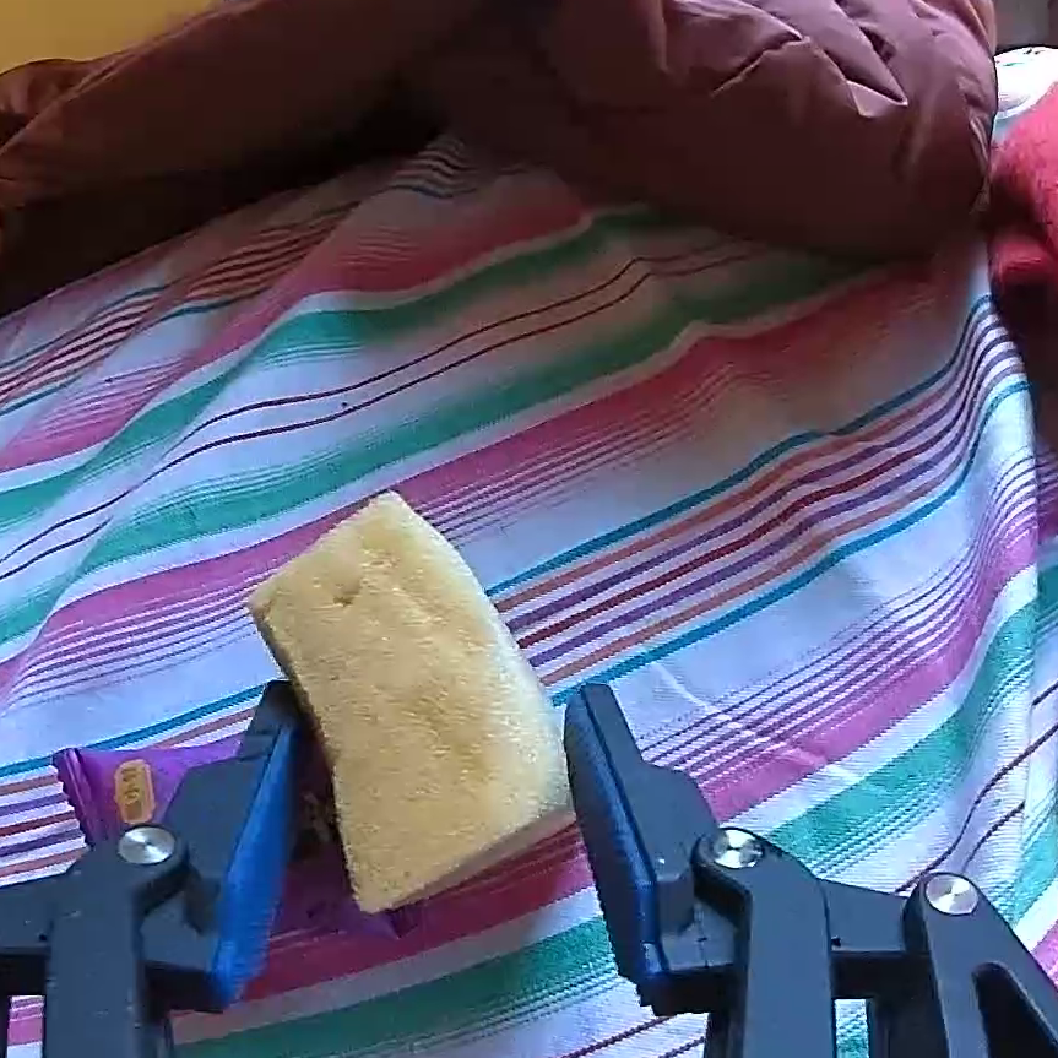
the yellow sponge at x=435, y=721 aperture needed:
30 millimeters.
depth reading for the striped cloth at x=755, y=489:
170 millimeters.
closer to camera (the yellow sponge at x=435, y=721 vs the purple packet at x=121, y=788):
The yellow sponge.
